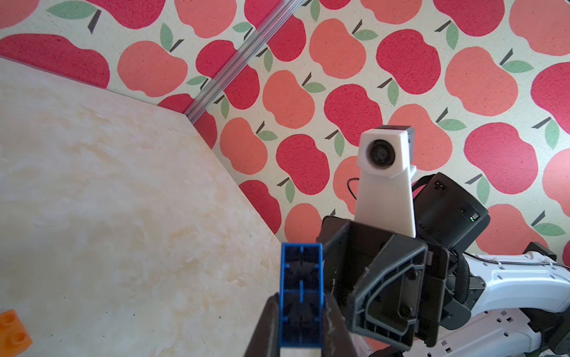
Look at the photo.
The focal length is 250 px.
<question>When you look at this photo, can you tell me which of the two, the spot at pixel (308, 343) or the spot at pixel (321, 109), is positioned farther away from the camera that took it?</question>
<answer>the spot at pixel (321, 109)</answer>
<question>depth check: the spot at pixel (310, 269) beyond the spot at pixel (466, 144)?</question>
<answer>no</answer>
<question>Camera-to-spot at pixel (290, 297) range?</question>
<answer>around 92 millimeters</answer>
<question>Work out how far the spot at pixel (139, 110) is from the camera's viewpoint.</question>
<answer>around 590 millimeters</answer>
<question>How far is the spot at pixel (237, 207) from me, looking through this camera?</question>
<answer>around 652 millimeters</answer>
